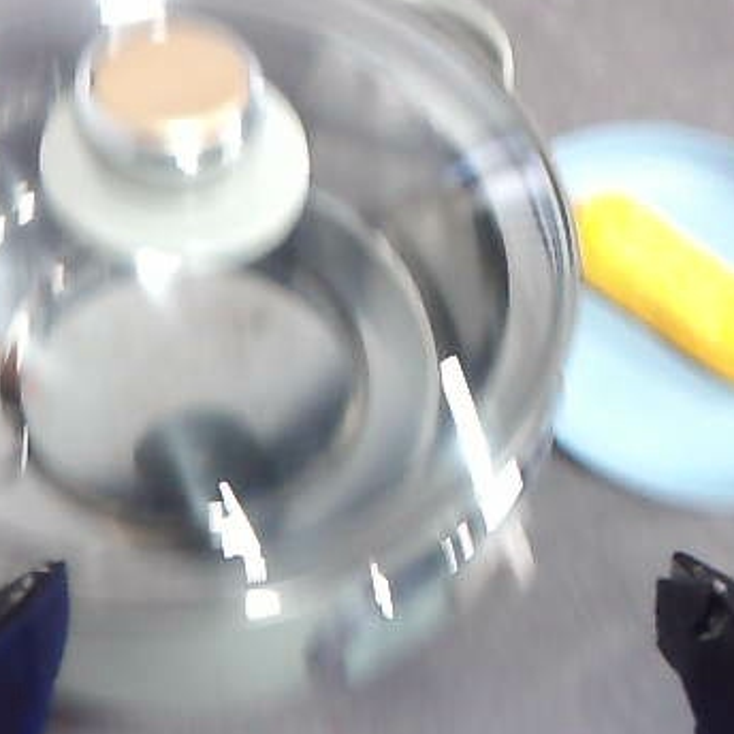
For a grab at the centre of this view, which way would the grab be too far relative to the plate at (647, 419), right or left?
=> left
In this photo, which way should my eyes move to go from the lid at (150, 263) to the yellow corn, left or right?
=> right
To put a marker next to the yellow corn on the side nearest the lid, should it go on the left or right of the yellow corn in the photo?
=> left
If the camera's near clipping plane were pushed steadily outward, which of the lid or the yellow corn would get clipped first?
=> the lid
